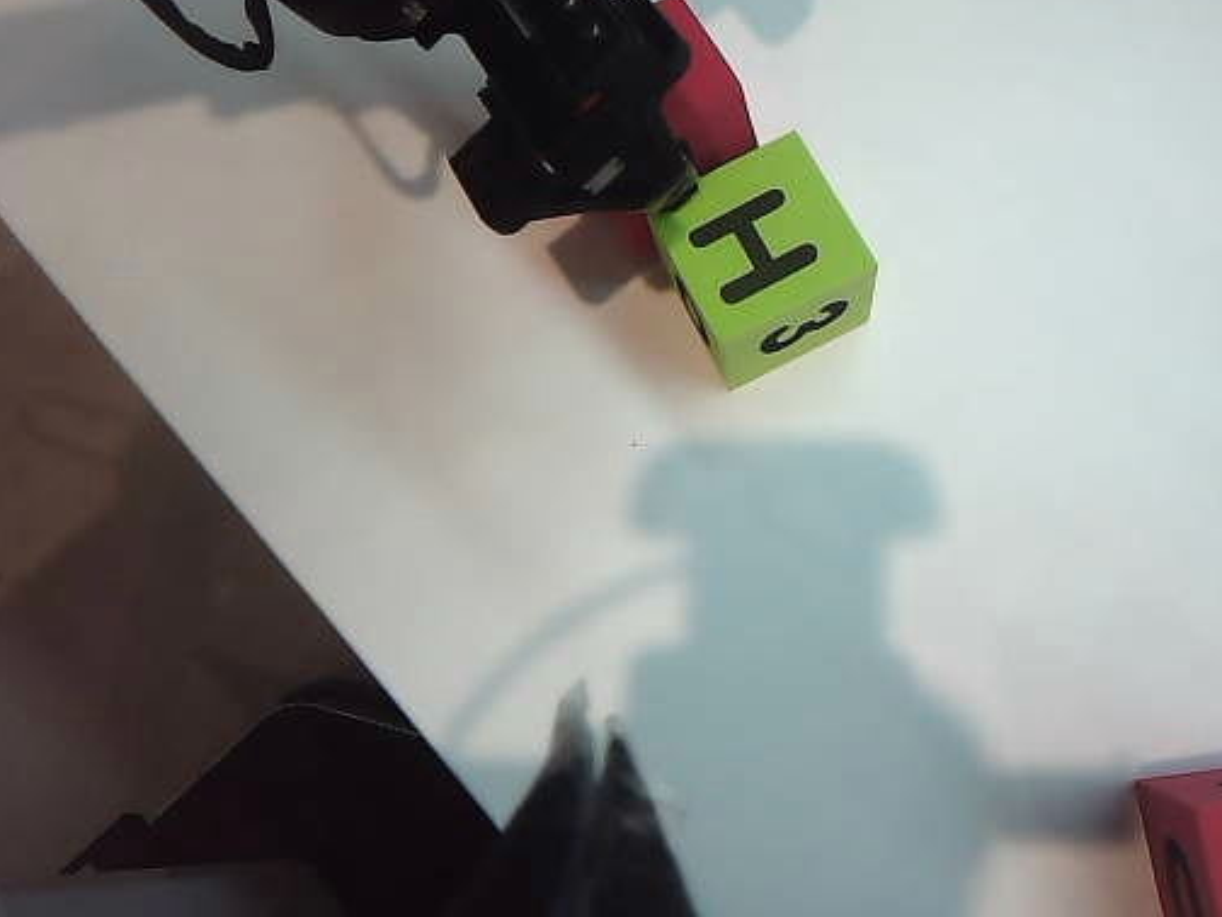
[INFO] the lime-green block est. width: 0.053 m
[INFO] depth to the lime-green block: 0.317 m
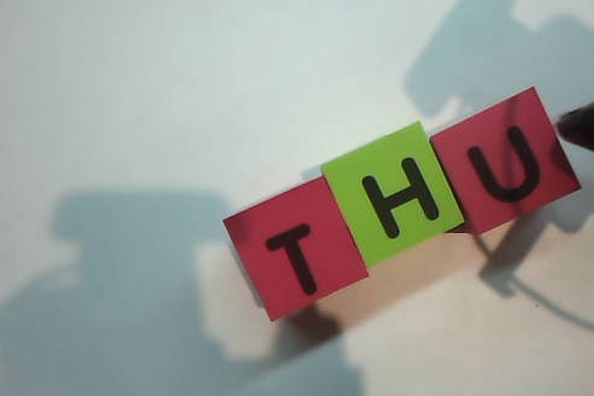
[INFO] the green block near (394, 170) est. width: 0.049 m
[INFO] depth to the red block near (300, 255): 0.248 m
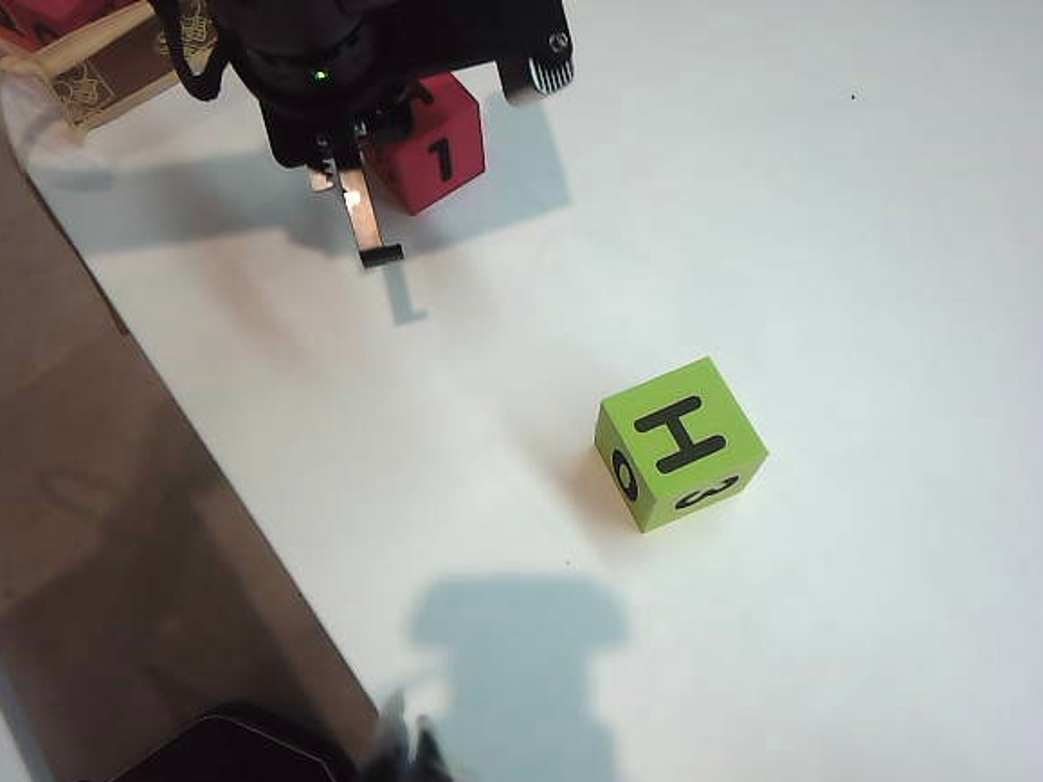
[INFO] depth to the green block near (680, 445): 0.338 m
